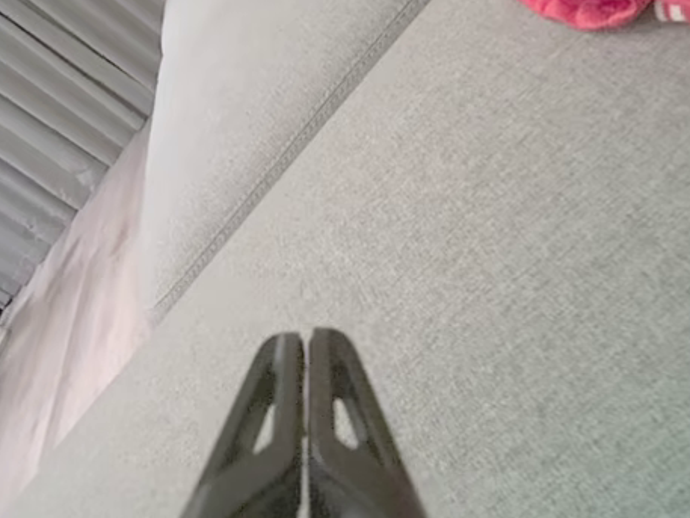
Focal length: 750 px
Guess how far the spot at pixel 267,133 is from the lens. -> Roughly 63.2 cm
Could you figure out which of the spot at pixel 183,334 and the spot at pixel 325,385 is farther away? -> The spot at pixel 183,334
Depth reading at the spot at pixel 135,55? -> Roughly 360.8 cm
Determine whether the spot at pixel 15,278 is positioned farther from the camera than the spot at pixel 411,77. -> Yes
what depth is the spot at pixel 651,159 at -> Roughly 20.4 cm
